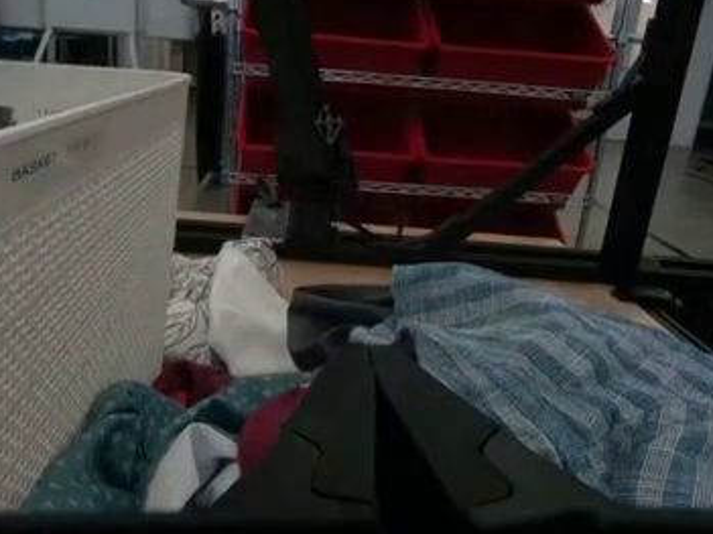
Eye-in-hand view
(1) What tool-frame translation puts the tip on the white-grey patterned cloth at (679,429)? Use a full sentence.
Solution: The move that takes the tool tip to the white-grey patterned cloth at (679,429), in its own frame, is 11.9 cm to the right, 8.0 cm down and 10.2 cm forward.
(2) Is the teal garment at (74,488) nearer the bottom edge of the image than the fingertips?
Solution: Yes.
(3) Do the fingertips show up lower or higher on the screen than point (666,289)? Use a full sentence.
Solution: In the photo, the fingertips appear lower than point (666,289).
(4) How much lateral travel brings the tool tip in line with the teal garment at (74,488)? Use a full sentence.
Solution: The lateral move that lines the hand up with the teal garment at (74,488) is 8.6 cm to the left.
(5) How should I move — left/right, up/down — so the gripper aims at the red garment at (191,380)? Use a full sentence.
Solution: Before approaching the red garment at (191,380), the arm must first move 8.5 cm to the left and 14.5 cm down.
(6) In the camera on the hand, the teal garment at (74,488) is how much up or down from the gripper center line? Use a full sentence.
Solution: In the gripper frame, the vertical correction needed to align with the teal garment at (74,488) is 8.1 cm down.
